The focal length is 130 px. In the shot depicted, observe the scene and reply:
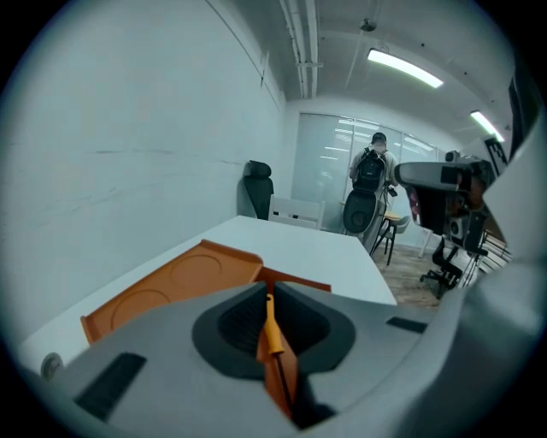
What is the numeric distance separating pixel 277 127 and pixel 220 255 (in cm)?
223.3

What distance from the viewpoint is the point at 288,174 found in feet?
8.142

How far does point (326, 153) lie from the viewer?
2248mm

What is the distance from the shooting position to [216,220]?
0.891 m

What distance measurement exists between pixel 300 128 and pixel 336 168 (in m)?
1.059

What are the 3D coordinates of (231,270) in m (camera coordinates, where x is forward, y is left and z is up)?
(0.192, 0.066, -0.083)

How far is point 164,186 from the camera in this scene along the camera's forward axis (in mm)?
472

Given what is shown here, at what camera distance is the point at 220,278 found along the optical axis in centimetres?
17.4

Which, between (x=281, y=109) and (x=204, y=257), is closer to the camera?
(x=204, y=257)

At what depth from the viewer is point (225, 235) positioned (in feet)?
1.485

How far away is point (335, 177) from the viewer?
2.331m

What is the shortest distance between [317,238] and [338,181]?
2.300m

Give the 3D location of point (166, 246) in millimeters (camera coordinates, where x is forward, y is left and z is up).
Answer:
(518, 518, -138)

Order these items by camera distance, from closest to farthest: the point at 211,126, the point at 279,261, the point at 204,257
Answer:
the point at 204,257, the point at 279,261, the point at 211,126

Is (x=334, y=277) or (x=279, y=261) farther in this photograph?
(x=279, y=261)

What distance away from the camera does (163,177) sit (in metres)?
0.458

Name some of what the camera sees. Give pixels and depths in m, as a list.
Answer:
- screwdriver (271, 334): 0.146 m

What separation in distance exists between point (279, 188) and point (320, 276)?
2360 millimetres
